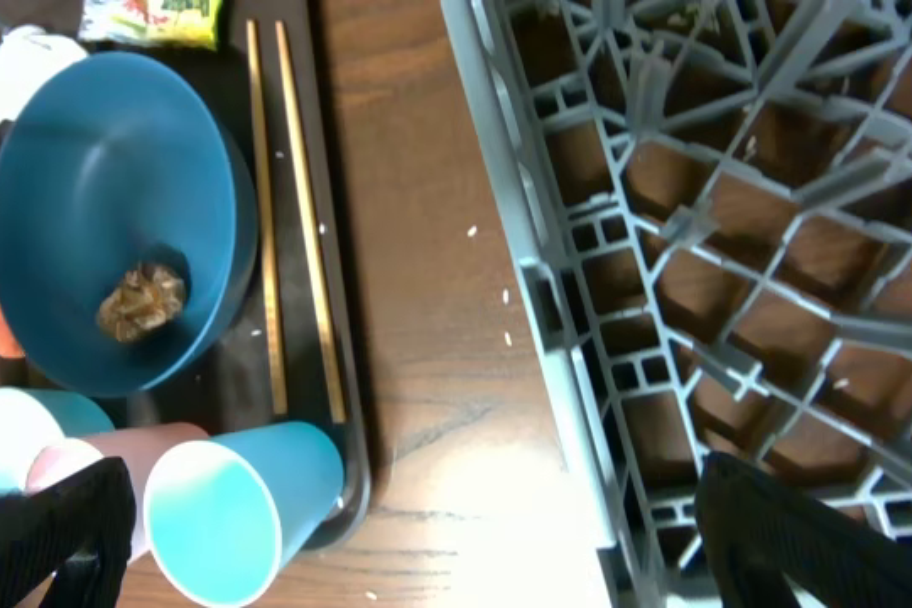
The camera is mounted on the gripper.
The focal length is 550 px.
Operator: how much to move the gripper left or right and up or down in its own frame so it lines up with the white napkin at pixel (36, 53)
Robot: 27.0 centimetres to the left, 7.2 centimetres up
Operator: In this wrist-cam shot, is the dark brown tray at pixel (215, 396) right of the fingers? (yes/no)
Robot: No
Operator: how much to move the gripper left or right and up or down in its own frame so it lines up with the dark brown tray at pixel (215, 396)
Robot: 13.2 centimetres to the left, 12.9 centimetres down
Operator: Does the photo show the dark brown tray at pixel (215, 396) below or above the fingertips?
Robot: Above
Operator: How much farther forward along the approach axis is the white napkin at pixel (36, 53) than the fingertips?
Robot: 34.4 centimetres
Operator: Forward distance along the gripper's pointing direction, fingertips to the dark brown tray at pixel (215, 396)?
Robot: 22.1 centimetres
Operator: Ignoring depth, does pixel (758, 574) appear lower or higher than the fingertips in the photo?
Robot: Lower
